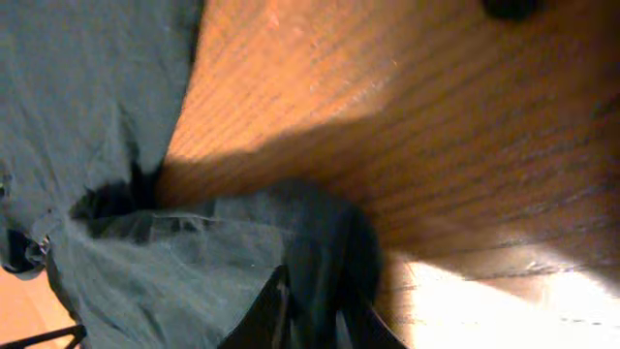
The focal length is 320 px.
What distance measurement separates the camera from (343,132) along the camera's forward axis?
0.09 metres

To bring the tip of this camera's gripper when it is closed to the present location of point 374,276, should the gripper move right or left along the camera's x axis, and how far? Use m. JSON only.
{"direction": "right", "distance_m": 0.023}

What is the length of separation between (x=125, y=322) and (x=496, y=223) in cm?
28.0

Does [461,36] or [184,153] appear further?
[184,153]

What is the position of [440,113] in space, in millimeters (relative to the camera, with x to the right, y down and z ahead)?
(33, -14, 77)

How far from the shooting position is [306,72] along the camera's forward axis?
9.4 cm

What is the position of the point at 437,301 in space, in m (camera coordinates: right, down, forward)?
(0.040, 0.039, 0.095)

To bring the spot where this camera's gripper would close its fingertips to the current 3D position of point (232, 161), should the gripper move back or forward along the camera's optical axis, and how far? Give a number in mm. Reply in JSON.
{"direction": "forward", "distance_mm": 35}

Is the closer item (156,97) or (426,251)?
(426,251)

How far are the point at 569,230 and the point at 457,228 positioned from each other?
2.3cm

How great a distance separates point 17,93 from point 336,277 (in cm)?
30.2

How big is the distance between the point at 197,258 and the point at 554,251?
136 mm

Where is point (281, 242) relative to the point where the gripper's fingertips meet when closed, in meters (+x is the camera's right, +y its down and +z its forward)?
(-0.009, -0.010, 0.018)

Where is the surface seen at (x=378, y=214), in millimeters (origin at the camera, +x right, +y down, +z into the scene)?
(22, 13, 97)

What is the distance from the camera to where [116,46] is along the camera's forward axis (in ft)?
0.48

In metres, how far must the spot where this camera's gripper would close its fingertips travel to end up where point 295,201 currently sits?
0.03

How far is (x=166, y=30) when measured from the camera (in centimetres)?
12.3

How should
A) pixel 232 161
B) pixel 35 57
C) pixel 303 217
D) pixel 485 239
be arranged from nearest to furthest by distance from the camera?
pixel 485 239 < pixel 303 217 < pixel 232 161 < pixel 35 57

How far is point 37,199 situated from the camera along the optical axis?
32.1cm

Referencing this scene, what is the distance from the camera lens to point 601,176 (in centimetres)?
6.3

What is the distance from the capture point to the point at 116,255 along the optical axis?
19.5 cm

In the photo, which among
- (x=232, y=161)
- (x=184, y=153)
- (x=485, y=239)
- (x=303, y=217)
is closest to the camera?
(x=485, y=239)

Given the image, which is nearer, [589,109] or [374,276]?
[589,109]

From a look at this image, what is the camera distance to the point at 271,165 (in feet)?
0.38

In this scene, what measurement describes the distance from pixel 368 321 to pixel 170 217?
130 mm

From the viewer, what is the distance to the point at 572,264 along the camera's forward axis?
0.07 m

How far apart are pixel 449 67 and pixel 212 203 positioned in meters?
0.11
